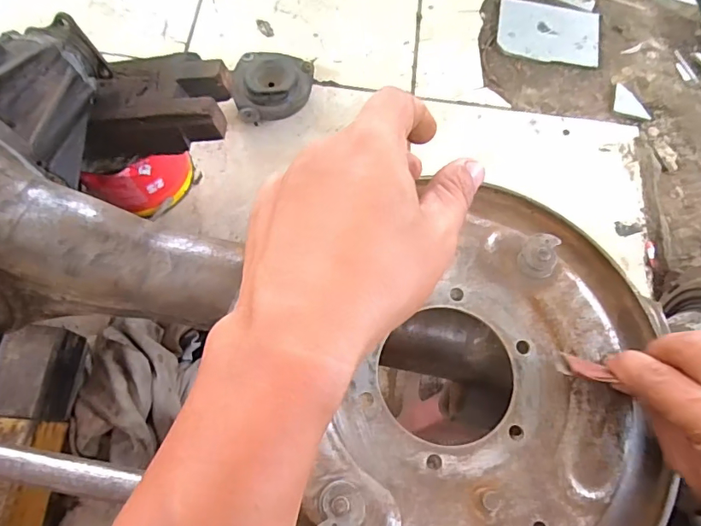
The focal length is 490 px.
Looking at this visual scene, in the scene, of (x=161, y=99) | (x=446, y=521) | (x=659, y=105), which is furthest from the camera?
(x=659, y=105)

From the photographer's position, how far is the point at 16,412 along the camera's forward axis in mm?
494

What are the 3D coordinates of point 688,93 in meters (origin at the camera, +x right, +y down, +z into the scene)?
(0.611, -0.306, 0.880)

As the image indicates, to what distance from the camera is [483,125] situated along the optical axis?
2.728 feet

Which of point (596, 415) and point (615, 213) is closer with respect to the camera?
point (596, 415)

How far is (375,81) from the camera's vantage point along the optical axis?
851mm

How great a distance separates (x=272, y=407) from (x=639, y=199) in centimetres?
83.7

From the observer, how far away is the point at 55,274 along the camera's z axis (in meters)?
0.362

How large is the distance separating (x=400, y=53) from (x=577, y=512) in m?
0.785

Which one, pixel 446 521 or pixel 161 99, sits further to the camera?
pixel 161 99

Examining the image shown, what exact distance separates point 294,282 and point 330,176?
46mm

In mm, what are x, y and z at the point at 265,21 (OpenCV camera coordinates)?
(-153, -436, 881)

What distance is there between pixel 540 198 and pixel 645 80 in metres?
0.329

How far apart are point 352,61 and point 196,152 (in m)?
0.318

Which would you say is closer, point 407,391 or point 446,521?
point 446,521

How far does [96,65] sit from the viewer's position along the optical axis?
55.2cm

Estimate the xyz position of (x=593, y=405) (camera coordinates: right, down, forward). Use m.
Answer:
(0.160, 0.093, 0.320)

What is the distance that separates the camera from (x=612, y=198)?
0.807 meters

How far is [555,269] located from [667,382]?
11.4 cm

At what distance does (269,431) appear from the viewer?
0.481 ft

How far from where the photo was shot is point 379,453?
31.1cm

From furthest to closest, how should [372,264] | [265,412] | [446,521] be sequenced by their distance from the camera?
[446,521], [372,264], [265,412]

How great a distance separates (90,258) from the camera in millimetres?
363
